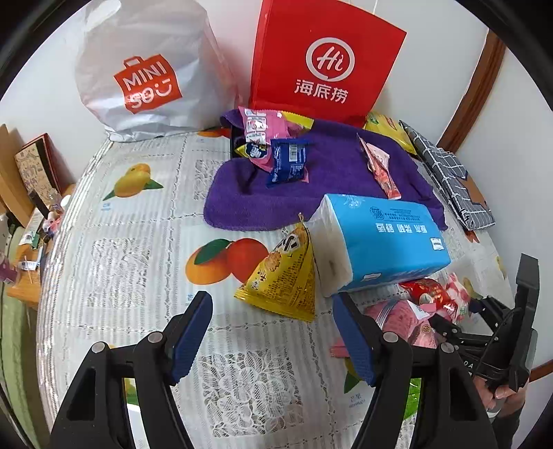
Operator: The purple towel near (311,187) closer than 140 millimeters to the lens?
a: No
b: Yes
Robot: a
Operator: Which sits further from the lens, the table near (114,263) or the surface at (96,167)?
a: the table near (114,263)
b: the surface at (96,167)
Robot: b
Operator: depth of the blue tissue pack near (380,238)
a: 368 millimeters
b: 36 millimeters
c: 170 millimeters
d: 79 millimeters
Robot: c
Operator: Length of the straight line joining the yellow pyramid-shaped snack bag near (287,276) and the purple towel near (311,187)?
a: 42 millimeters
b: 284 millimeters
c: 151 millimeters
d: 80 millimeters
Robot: c
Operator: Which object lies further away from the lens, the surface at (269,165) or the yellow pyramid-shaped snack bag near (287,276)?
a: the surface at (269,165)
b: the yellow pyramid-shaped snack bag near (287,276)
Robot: a
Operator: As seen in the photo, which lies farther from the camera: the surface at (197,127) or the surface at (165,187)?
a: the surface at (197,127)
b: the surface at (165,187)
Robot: a
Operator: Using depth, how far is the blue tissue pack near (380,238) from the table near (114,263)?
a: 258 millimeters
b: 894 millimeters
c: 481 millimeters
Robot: a
